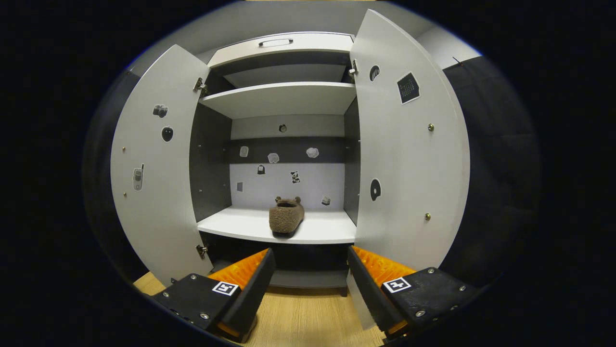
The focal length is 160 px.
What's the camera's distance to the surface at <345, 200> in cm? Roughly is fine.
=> 63 centimeters
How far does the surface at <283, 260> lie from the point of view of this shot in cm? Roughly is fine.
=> 53 centimeters
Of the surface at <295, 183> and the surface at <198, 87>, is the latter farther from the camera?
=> No
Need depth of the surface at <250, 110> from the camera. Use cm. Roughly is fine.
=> 54 centimeters
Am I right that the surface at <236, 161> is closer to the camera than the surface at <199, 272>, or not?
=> No
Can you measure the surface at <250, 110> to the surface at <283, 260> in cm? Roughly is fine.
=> 69 centimeters
